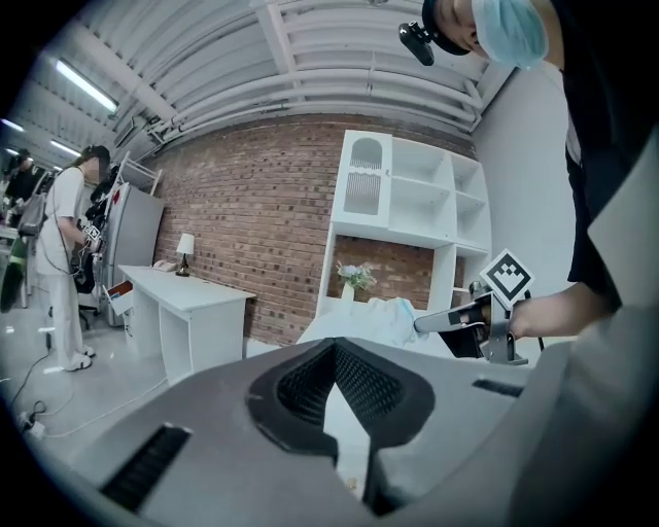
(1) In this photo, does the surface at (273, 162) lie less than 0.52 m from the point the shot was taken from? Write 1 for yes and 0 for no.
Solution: 0
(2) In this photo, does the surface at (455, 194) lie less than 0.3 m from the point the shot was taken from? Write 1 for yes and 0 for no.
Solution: 0
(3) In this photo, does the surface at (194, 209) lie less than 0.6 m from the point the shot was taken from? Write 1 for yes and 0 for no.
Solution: 0
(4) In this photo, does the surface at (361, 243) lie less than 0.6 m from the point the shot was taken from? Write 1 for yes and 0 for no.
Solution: 0
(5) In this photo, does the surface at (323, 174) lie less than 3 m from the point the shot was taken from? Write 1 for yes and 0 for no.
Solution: 1
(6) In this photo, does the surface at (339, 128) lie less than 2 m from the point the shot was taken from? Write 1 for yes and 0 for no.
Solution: 1
